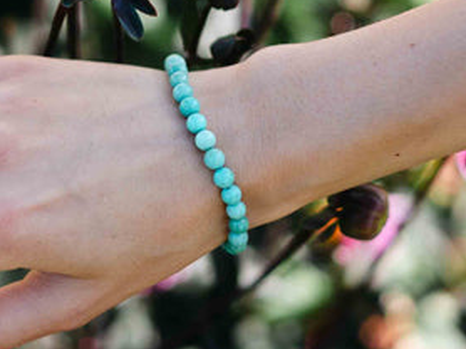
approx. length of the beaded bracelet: 6.2 centimetres
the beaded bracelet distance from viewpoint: 43.6 centimetres
